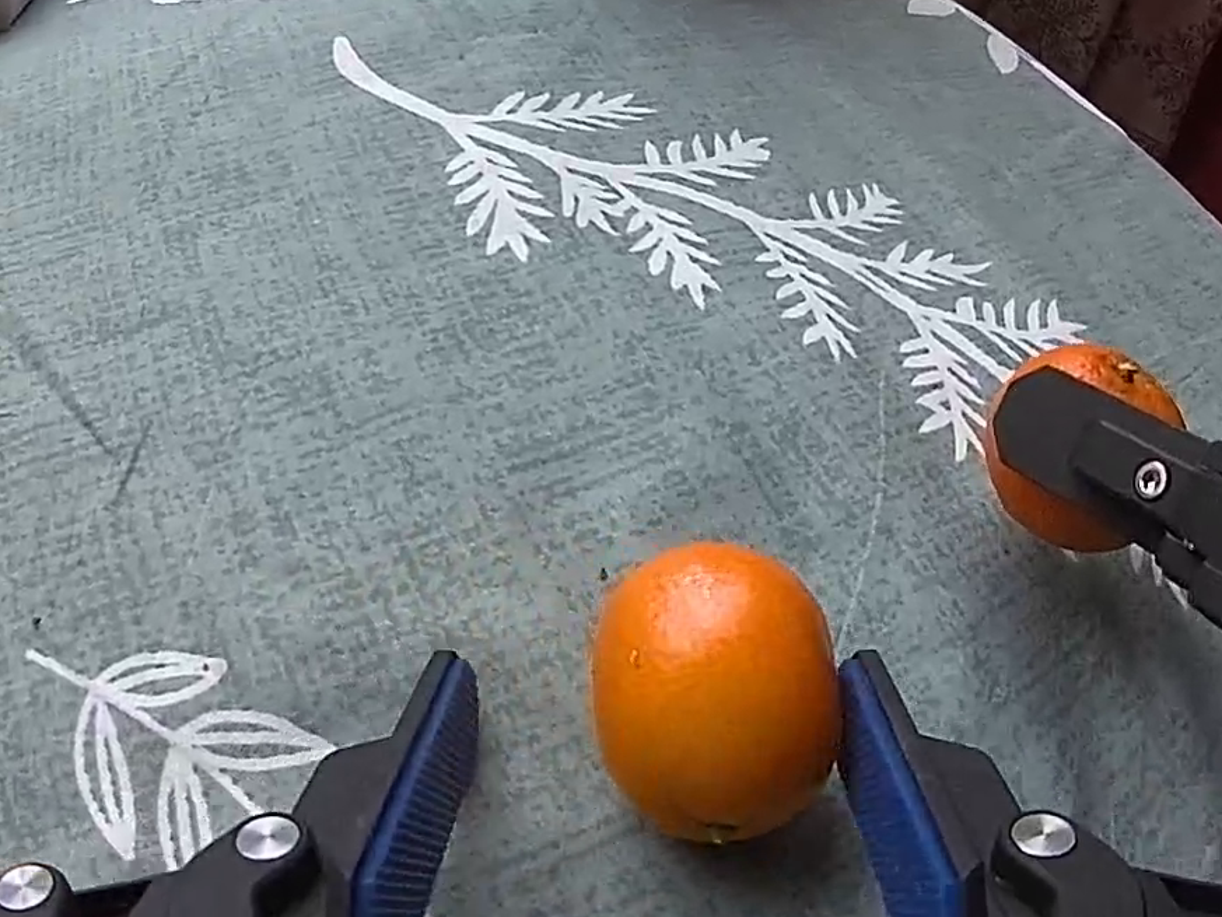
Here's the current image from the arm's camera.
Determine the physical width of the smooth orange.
approx. 3.3 centimeters

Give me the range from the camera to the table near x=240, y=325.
approx. 16.2 centimeters

